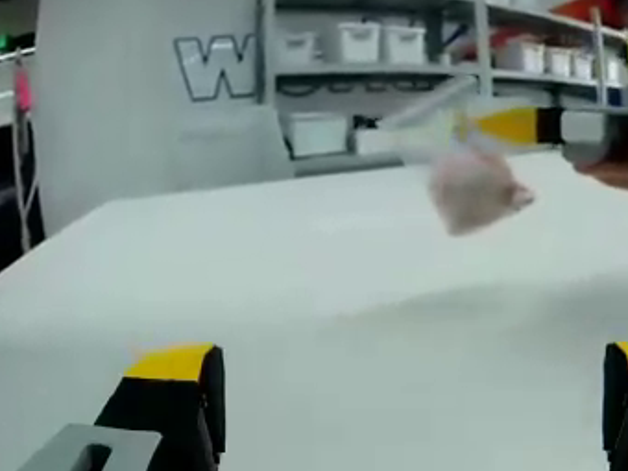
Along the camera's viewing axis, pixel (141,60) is 247 cm out.
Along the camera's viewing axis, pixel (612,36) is 286 cm out.
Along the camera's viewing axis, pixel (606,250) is 34 cm out.
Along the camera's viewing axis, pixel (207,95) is 271 cm out.
